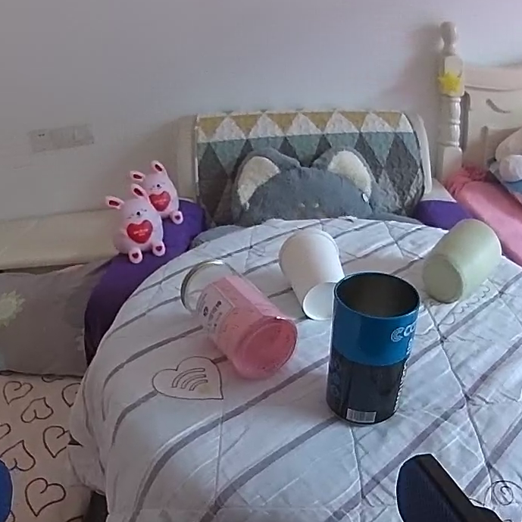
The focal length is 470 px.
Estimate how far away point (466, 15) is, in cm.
103.6
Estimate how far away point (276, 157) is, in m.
1.182
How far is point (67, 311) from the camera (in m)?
1.149
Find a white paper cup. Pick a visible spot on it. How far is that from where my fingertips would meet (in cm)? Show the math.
Where the fingertips would meet: at (199, 447), depth ≈ 13.1 cm
White paper cup: at (310, 261), depth ≈ 49.0 cm
Ahead = object depth − fingertip depth = 49.0 − 13.1 = 35.9 cm
Right of the fingertips ≈ 11.8 cm
Down from the fingertips ≈ -10.3 cm
Total distance = √(ahead² + right² + down²) = √(35.9² + 11.8² + (-10.3)²) = 39.2 cm
